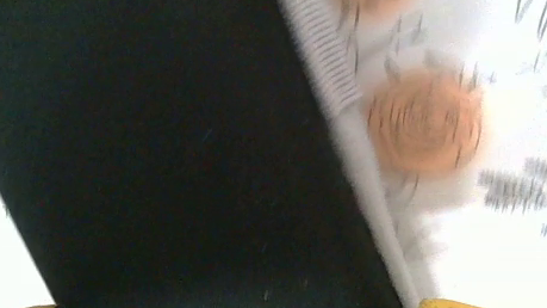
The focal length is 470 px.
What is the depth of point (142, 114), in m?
0.089
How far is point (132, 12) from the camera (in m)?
0.086
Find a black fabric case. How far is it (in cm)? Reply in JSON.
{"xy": [126, 84], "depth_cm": 8.9}
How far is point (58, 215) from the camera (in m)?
0.095
